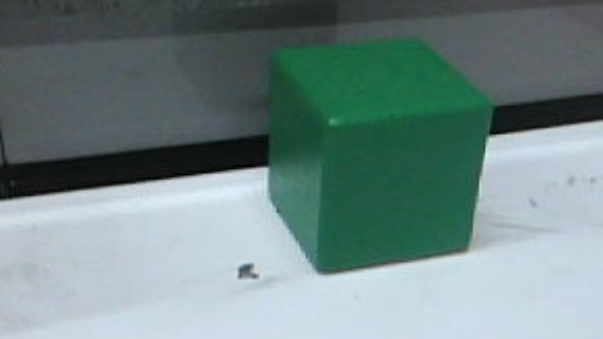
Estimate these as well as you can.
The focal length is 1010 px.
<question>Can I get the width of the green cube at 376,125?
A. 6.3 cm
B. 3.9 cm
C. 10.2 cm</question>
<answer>A</answer>
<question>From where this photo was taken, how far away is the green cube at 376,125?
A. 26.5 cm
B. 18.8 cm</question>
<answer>A</answer>
